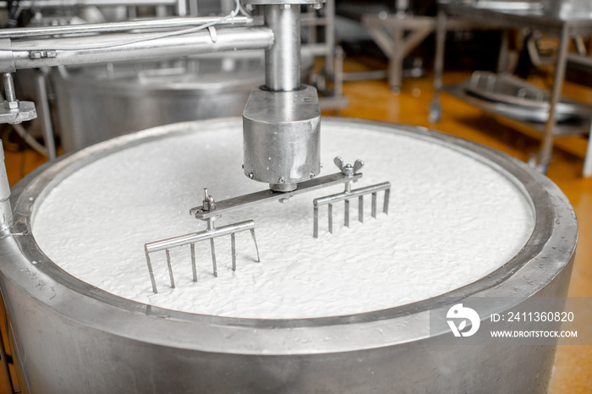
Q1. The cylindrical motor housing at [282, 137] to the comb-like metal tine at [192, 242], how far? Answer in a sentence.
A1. The real-world distance between the cylindrical motor housing at [282, 137] and the comb-like metal tine at [192, 242] is approximately 0.24 m.

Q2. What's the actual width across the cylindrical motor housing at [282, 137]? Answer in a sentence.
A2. The cylindrical motor housing at [282, 137] is approximately 0.14 m in width.

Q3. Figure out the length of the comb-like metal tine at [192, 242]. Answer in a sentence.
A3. End to end, the comb-like metal tine at [192, 242] spans about 0.20 m.

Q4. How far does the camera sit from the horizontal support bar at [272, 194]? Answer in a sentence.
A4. The camera is separated from the horizontal support bar at [272, 194] by 1.58 m.

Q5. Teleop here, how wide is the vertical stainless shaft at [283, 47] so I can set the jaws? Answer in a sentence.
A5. To grasp the vertical stainless shaft at [283, 47], the gripper must open about 0.06 m.

